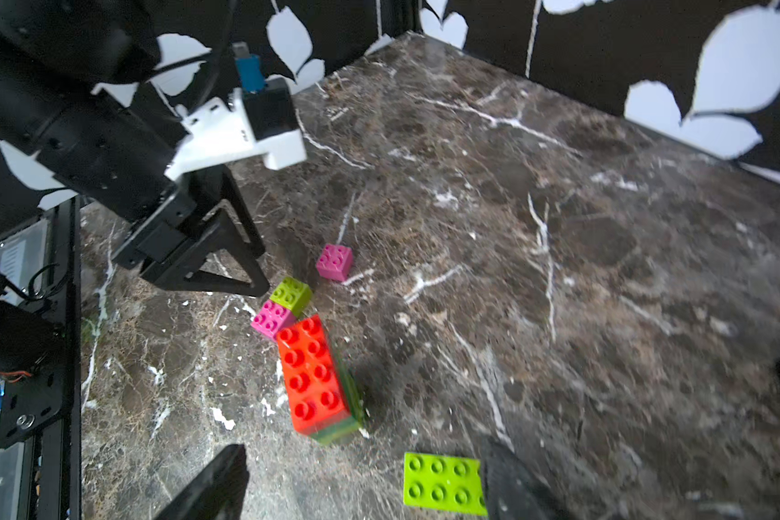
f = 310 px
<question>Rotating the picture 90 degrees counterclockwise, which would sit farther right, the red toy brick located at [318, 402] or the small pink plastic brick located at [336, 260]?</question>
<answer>The red toy brick</answer>
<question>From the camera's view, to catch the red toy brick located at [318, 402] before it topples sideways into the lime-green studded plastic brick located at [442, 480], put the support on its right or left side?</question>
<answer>Right</answer>
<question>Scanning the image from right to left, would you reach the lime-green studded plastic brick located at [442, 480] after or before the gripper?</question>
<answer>Before</answer>
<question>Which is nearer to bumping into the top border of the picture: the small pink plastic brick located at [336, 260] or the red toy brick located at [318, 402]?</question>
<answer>The small pink plastic brick</answer>
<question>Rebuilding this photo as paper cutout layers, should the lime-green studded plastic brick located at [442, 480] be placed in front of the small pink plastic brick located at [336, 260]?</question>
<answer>Yes</answer>
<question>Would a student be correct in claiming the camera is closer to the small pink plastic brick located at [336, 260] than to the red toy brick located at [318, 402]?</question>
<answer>No</answer>
